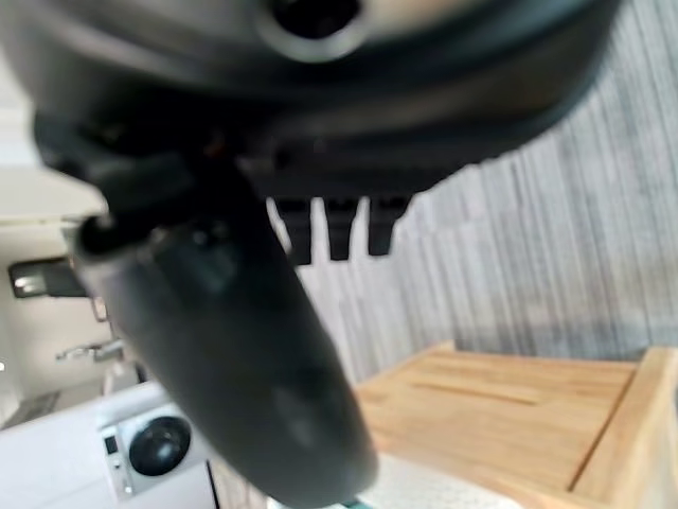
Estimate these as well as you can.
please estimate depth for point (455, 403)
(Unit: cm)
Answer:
48.7 cm from the camera.
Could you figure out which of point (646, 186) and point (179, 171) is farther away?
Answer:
Point (646, 186), by depth.
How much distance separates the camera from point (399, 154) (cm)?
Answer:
The camera is 6.9 cm from point (399, 154).
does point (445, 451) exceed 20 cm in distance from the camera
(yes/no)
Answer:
yes
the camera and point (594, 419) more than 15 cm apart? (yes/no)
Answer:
yes
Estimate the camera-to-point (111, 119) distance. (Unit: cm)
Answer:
The camera is 6.0 cm from point (111, 119).
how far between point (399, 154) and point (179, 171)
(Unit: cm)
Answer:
Straight line: 4.5 cm.
